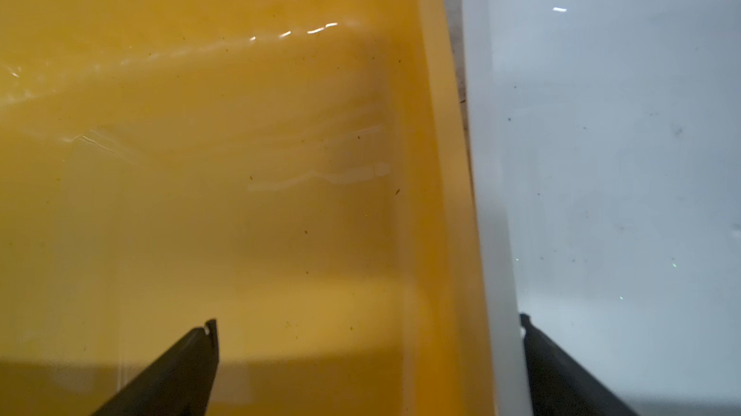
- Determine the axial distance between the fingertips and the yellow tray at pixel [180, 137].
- 4.1 in
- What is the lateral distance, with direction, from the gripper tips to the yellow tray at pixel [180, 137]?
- left: 4.0 in
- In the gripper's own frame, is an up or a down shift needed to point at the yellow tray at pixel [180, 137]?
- up
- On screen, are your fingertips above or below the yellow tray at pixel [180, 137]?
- below
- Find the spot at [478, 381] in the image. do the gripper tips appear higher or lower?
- higher
